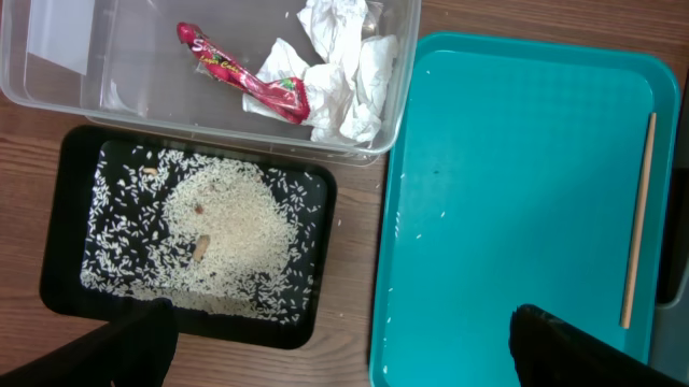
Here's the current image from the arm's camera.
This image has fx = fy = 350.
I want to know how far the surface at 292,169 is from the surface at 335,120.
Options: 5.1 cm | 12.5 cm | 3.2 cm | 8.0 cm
8.0 cm
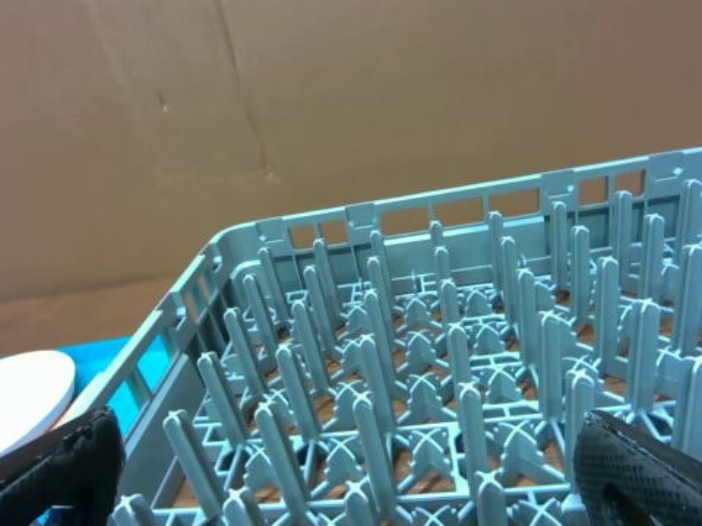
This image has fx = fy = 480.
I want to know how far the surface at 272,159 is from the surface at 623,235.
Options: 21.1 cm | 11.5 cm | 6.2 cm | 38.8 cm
38.8 cm
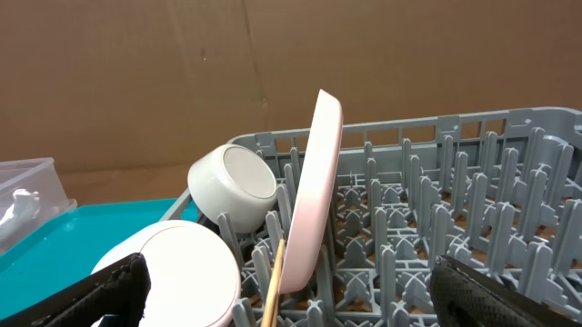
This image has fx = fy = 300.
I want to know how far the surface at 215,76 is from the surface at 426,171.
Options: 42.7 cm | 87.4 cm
42.7 cm
